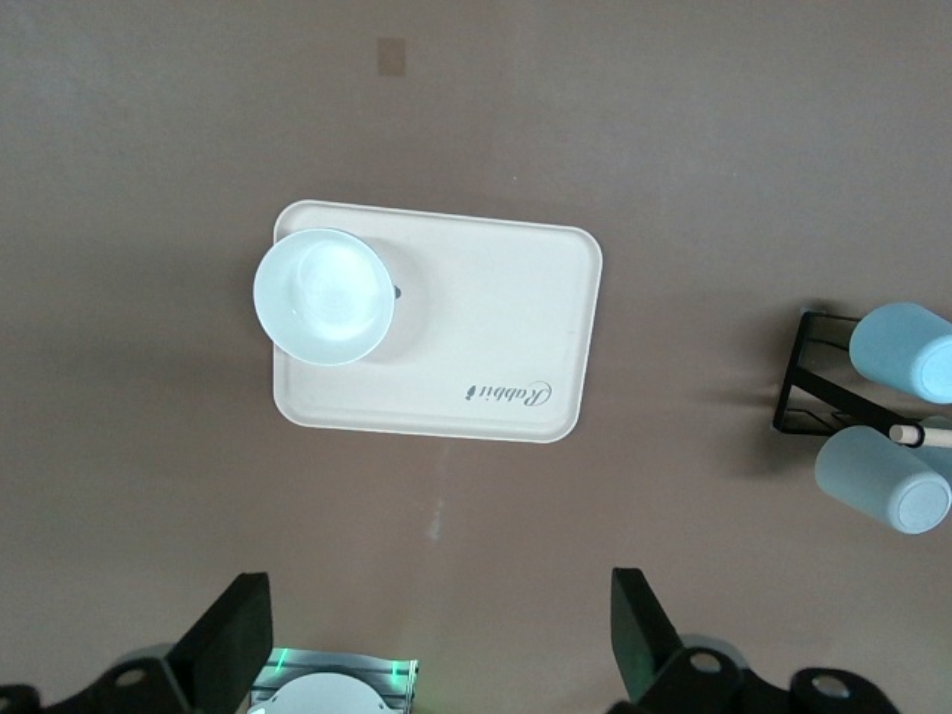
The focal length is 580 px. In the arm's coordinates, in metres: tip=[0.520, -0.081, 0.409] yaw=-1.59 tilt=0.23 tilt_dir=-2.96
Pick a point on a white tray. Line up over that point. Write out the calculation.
White tray: at (481, 357)
Going straight down, the gripper lands at: (448, 297)
Gap right in the image ≈ 0.030 m
Gap up in the image ≈ -0.061 m
Image right, in the arm's axes = (cos(yaw), sin(yaw)) = (cos(-1.59), sin(-1.59)) = (-0.019, -1.000)
Image up, in the arm's axes = (-sin(yaw), cos(yaw)) = (1.000, -0.019)
Move = gap right × image right + gap up × image up = 0.030 × (-0.019, -1.000) + (-0.061) × (1.000, -0.019) = (-0.062, -0.029) m
Target = tip + move = (0.520, -0.081) + (-0.062, -0.029) = (0.458, -0.110) m
Length of the move = √((-0.062)² + (-0.029)²) = 0.068 m
Lined up before the move (within 0.02 m)? 0.068 ≥ 0.02, so no
